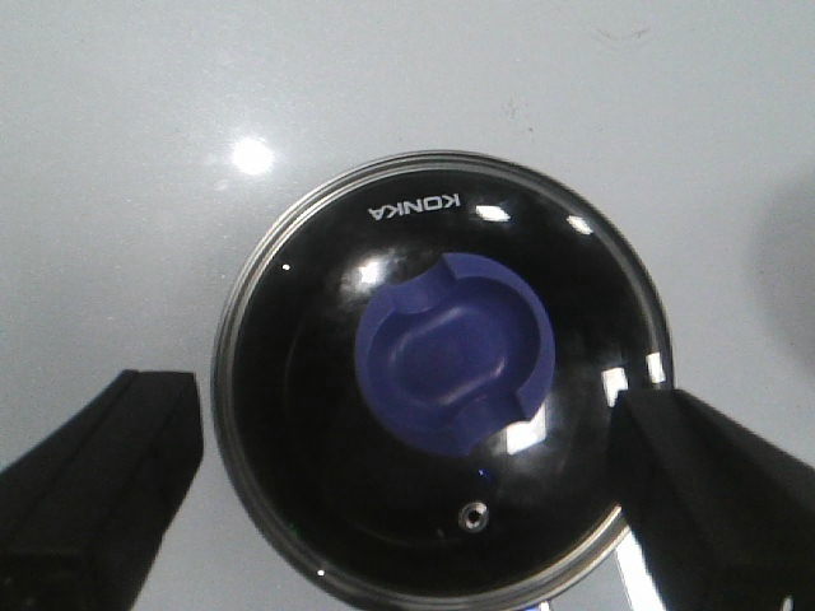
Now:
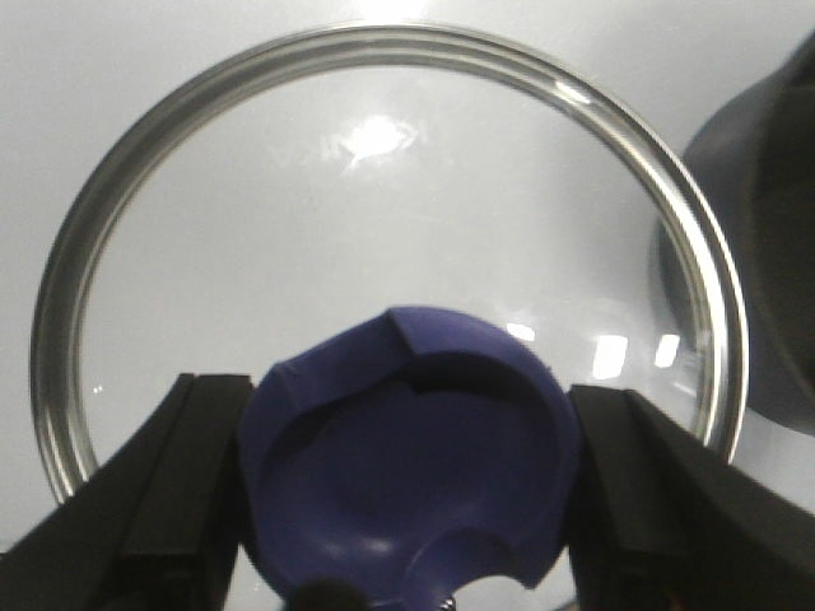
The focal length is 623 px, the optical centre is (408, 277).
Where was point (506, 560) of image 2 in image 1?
on the gripper
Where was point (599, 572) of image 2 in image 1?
on the gripper
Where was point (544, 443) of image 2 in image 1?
on the gripper
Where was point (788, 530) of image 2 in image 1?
on the gripper
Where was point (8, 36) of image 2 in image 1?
out of view
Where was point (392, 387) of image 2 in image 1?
moved
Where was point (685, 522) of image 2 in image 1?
on the gripper
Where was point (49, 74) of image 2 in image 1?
out of view
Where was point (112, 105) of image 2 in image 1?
out of view
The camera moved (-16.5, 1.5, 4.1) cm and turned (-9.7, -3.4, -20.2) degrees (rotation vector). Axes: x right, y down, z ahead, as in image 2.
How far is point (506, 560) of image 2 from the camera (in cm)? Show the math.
Same point in image 1: it moves with the camera, so can't triangulate
Depth by eye ≈ 9.3 cm
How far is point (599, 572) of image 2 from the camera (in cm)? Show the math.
Same point in image 1: it moves with the camera, so can't triangulate
Depth by eye ≈ 8.3 cm
